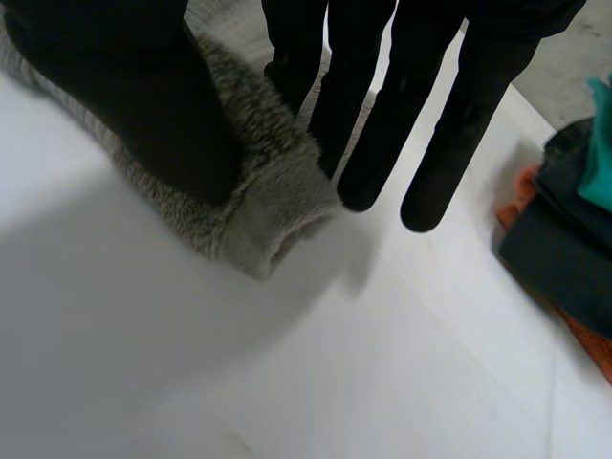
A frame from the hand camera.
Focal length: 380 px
Input: At what distance from the camera does point (x=242, y=306) appear in centimeters?
Output: 13.0 centimetres.
Input: What's the range from the camera to point (x=110, y=427) in centimeters?
Output: 9.2 centimetres.
Input: Can you see whether point (x=357, y=233) or point (x=334, y=402) is farther from the camera?
Output: Point (x=357, y=233).
Input: distance from camera to point (x=18, y=401) in centimeters?
Output: 8.6 centimetres.
